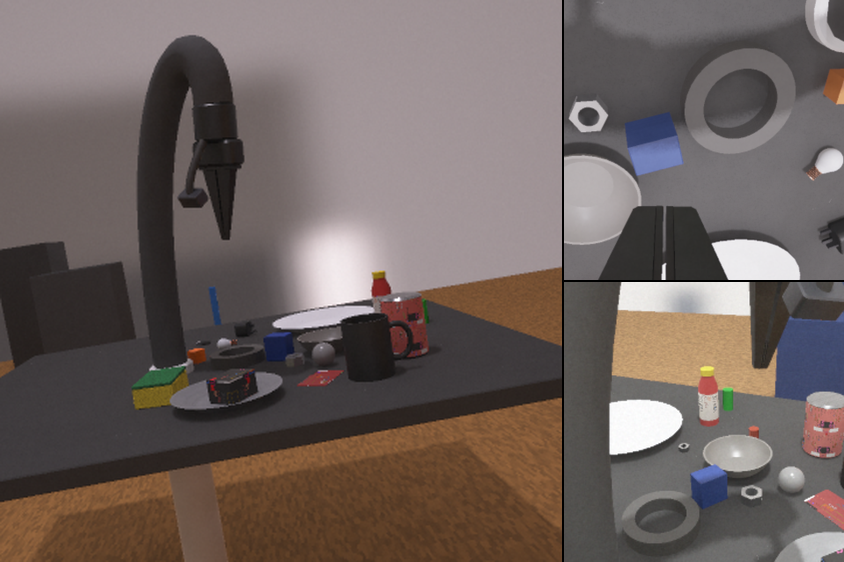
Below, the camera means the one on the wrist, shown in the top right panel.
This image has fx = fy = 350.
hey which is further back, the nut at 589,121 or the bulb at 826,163 The bulb lies farther out.
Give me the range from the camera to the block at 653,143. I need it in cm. I'd estimate 31.9cm.
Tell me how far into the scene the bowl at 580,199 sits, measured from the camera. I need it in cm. Depth: 38.9cm.
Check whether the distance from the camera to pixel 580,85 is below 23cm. no
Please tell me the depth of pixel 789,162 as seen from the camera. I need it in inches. Roughly 17.3in from the viewpoint.
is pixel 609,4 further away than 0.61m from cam no
